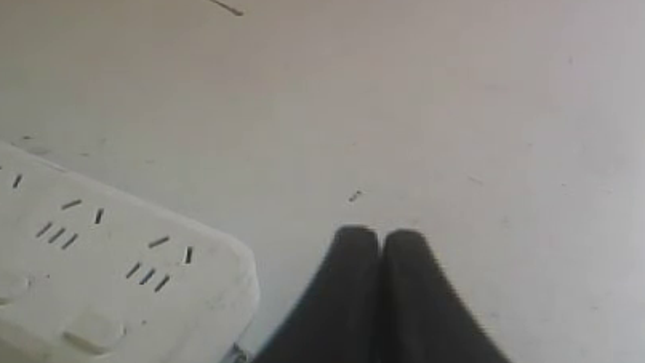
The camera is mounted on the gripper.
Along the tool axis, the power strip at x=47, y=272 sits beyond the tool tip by 10.2 centimeters.
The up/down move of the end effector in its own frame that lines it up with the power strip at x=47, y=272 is 6.7 centimeters down.
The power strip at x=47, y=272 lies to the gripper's left.
